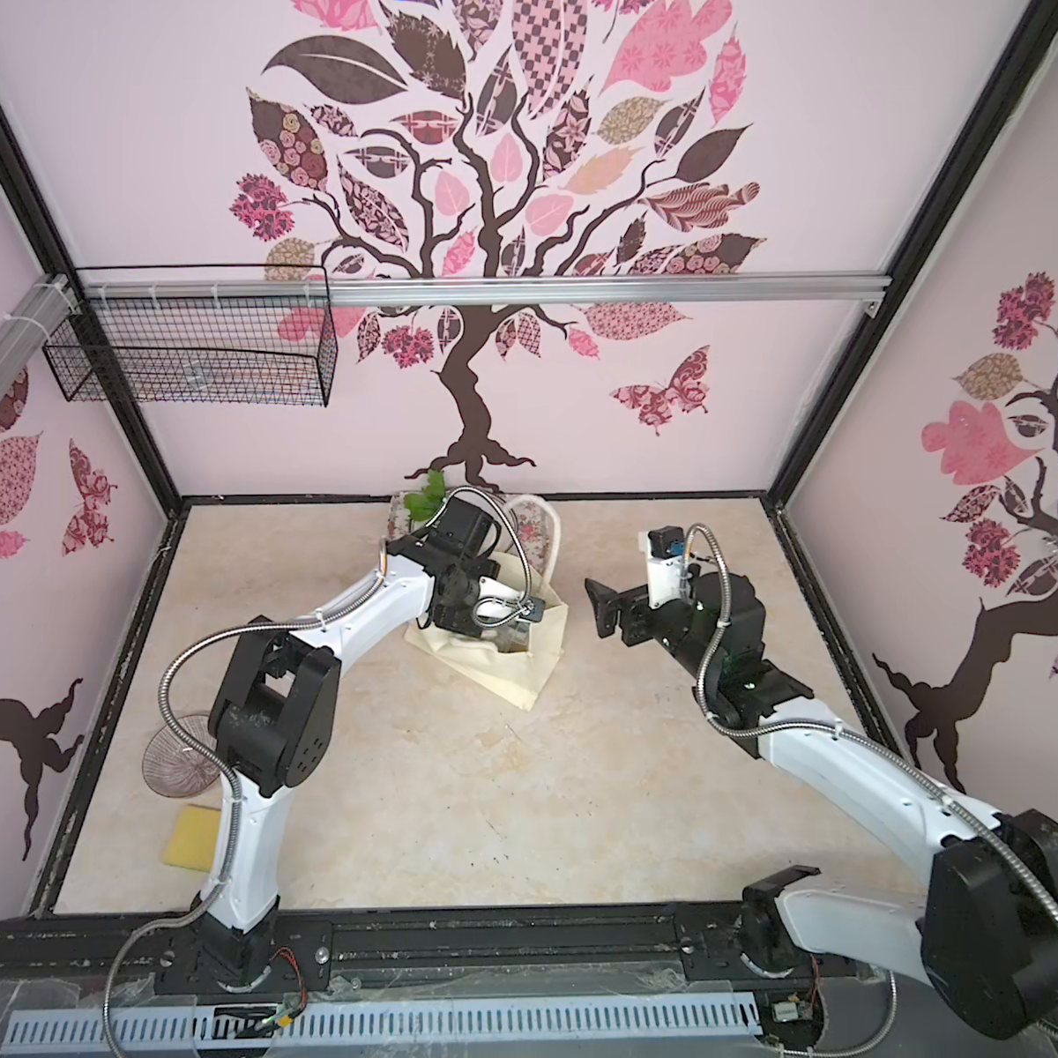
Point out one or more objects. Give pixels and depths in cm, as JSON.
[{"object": "black wire basket", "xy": [226, 334], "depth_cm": 108.4}]
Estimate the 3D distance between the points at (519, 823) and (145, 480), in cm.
88.3
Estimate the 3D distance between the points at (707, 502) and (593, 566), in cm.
29.1
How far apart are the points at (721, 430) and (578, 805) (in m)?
0.74
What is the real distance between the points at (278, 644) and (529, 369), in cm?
70.9
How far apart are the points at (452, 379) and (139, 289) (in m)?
0.49
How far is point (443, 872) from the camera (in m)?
0.81
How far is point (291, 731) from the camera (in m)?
0.53
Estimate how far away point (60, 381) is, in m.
0.86
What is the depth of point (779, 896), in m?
0.65
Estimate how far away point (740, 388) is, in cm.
113.2
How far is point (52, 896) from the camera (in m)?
0.81
